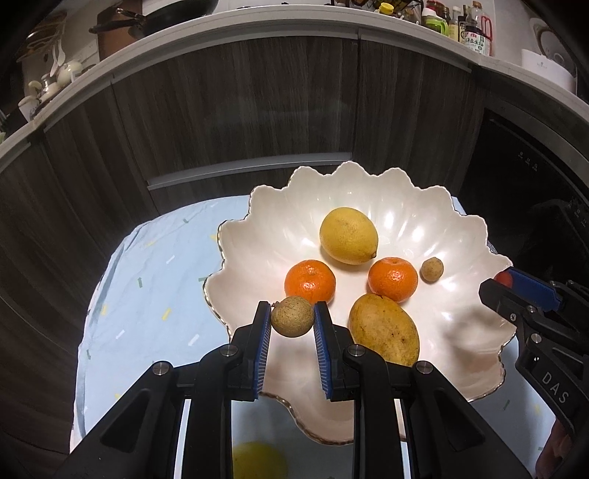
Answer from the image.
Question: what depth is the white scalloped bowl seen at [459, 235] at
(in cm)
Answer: about 20.6 cm

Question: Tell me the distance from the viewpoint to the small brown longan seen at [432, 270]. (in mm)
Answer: about 199 mm

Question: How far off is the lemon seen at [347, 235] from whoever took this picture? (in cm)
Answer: about 20.2 cm

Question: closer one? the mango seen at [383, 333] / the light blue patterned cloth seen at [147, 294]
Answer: the mango

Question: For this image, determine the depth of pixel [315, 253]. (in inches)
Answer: about 9.8 in

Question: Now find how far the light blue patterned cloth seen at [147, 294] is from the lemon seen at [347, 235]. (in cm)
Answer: about 23.0 cm

